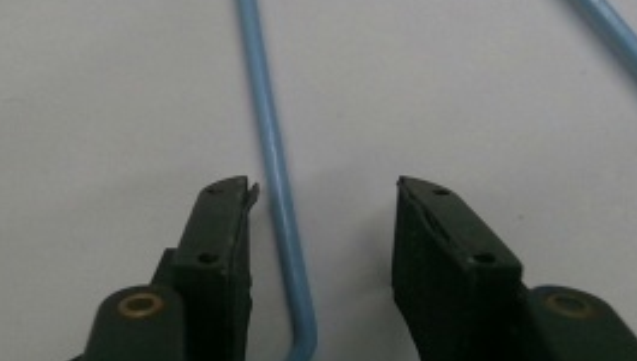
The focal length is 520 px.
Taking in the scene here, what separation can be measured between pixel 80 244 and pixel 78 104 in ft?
0.10

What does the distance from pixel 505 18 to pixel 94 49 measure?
3.83 inches

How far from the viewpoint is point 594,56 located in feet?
0.42

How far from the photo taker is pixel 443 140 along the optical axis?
12.0 cm

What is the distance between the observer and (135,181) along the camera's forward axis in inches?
4.40

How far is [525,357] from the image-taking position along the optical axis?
6.2 cm

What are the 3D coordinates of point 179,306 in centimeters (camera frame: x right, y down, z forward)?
(-1.9, 1.7, 6.8)

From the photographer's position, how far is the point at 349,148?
118 millimetres

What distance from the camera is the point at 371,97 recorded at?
121 millimetres

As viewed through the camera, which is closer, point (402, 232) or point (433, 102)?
point (402, 232)

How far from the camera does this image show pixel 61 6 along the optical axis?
120 mm

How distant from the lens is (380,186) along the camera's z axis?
0.12 meters

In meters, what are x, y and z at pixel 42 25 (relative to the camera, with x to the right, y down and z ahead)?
(-0.066, -0.037, 0.119)

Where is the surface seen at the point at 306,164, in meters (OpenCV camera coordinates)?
(-0.003, -0.003, 0.116)

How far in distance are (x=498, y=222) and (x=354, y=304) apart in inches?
1.42

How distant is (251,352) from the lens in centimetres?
10.6

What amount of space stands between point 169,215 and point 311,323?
0.04 meters

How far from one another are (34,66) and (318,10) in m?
0.07

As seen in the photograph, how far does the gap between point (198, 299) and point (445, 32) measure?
88 mm

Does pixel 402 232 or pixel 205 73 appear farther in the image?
pixel 205 73
